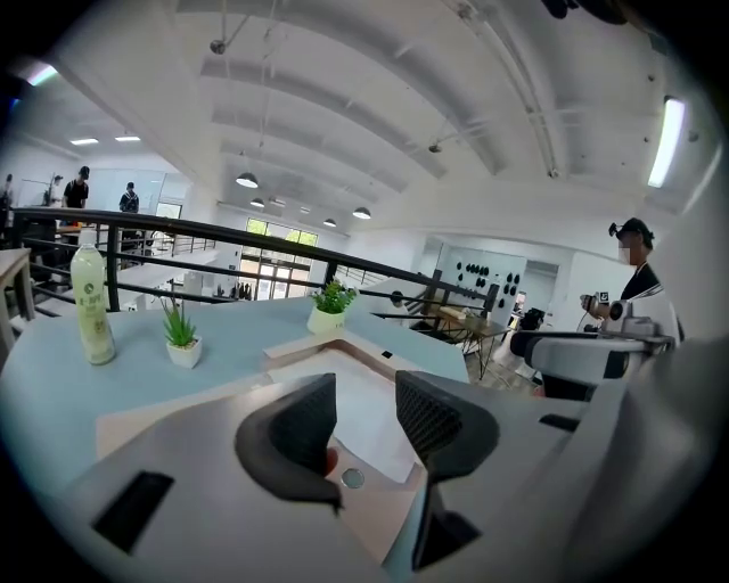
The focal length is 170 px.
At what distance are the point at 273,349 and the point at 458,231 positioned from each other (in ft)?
13.634

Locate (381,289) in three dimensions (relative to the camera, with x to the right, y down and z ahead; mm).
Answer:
(296, -31, 3197)

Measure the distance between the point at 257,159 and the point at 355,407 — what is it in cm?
668.9

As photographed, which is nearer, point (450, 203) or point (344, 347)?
point (344, 347)

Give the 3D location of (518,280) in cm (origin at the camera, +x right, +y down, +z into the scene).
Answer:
(425.2, -30.0, 383.5)

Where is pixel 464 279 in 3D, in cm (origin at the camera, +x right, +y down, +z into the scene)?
(324.0, -39.2, 518.1)

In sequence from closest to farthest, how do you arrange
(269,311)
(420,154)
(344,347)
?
(344,347)
(269,311)
(420,154)

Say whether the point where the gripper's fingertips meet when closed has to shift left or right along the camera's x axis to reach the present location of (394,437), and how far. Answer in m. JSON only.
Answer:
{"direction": "right", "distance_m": 0.038}

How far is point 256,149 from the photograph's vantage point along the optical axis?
3.615 meters

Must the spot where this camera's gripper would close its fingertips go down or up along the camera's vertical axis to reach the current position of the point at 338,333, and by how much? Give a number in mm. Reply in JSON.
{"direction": "down", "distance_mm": 56}

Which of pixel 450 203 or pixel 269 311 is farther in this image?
pixel 450 203

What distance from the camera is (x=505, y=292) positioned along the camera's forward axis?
13.495 ft

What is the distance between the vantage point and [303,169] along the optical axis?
458.0cm

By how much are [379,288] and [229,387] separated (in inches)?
119.09

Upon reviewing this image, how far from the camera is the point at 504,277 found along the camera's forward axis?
13.699 ft

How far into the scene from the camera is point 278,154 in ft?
13.084

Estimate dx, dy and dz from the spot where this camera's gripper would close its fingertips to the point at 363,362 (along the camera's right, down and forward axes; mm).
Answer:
(-11, 122, 295)

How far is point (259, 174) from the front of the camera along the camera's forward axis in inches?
183.53

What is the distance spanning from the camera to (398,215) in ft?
16.892

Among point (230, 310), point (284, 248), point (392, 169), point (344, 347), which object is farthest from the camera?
point (392, 169)

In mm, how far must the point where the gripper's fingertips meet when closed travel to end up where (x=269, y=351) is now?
257

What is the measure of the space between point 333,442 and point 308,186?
691.6 centimetres

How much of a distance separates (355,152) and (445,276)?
15.721ft

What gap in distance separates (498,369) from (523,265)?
3.312m

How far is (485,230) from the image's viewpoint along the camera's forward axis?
296.4 centimetres

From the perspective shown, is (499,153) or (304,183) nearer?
(499,153)

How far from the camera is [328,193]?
5.855 meters
